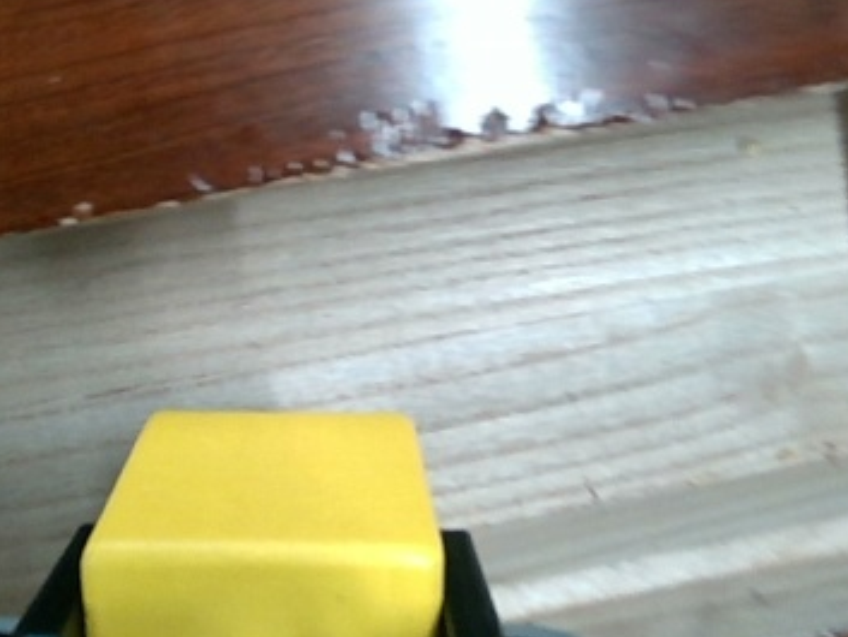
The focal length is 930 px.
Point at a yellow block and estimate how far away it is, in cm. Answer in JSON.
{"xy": [265, 551], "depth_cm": 12.8}
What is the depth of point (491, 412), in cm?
25.4
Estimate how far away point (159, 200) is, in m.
0.161
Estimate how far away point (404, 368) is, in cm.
25.2
